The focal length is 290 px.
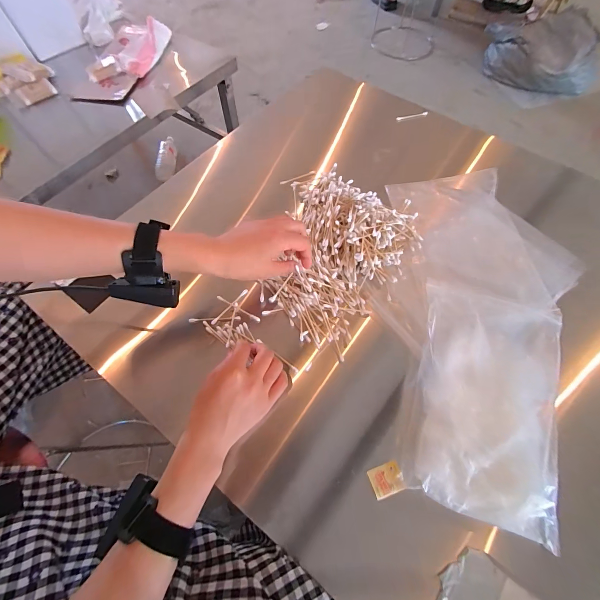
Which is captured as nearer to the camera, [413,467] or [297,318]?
[413,467]

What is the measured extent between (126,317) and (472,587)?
60.5 centimetres

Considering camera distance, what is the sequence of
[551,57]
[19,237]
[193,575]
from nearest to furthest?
[19,237]
[193,575]
[551,57]

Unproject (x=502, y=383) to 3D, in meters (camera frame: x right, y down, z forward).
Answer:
(0.249, 0.103, 0.360)

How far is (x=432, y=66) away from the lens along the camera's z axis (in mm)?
1716

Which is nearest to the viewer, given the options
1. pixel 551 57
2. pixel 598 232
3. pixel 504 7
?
pixel 598 232

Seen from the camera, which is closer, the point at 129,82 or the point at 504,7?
the point at 129,82

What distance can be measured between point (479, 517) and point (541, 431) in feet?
0.385

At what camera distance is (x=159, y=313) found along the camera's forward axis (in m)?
0.553

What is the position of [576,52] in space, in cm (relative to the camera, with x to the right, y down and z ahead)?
(128.1, -114.5, 135.4)

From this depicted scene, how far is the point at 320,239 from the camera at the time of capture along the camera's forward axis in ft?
1.550

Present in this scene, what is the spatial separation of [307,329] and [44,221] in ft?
0.982

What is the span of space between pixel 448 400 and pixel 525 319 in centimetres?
18.1

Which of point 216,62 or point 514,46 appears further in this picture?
point 514,46

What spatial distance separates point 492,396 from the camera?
0.350m

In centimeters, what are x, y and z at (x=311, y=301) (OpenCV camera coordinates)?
(1.7, 0.2, 41.8)

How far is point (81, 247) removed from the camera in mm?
273

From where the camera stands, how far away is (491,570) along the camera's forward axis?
1.004 ft

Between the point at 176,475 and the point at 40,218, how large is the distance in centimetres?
26.2

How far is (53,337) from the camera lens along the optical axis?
18.43 inches

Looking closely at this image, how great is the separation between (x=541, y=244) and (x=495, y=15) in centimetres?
237.7

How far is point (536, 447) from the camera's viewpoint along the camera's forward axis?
319 mm

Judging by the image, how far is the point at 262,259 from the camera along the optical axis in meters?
0.333
